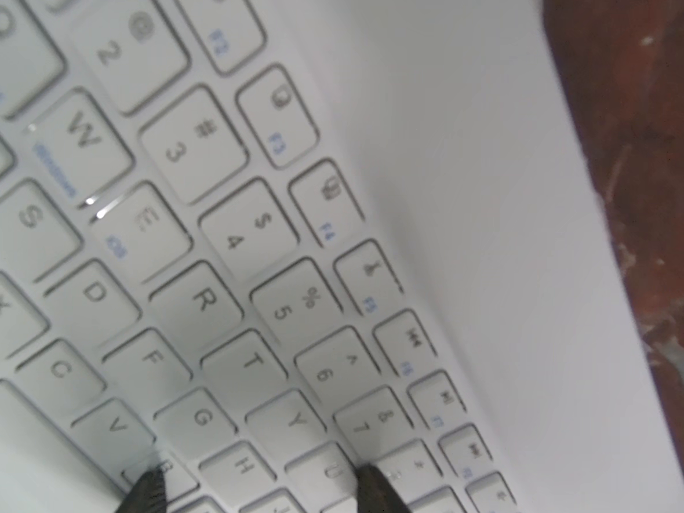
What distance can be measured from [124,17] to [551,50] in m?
0.07

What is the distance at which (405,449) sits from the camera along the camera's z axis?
95mm

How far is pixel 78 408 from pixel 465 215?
8.7cm

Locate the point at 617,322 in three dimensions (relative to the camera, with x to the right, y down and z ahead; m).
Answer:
(0.055, 0.013, 0.096)

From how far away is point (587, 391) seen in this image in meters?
0.10

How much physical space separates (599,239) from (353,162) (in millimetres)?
51

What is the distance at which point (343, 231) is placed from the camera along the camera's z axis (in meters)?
0.07

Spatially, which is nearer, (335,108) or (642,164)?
(335,108)

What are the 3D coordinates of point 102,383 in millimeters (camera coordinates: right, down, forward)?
(-50, 25, 73)

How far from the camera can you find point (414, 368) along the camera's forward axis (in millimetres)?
88

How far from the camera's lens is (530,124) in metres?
0.08

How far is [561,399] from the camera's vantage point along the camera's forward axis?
0.325 feet

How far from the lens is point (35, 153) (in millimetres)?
57

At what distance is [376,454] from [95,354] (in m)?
0.07

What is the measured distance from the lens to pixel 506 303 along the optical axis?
88 mm

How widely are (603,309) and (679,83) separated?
0.04 m

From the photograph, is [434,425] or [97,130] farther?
[434,425]

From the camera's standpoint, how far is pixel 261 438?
0.281 ft

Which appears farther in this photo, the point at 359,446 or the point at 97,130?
the point at 359,446

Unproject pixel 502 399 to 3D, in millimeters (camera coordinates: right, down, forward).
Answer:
(34, 30, 96)

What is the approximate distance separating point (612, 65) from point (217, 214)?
7.3cm
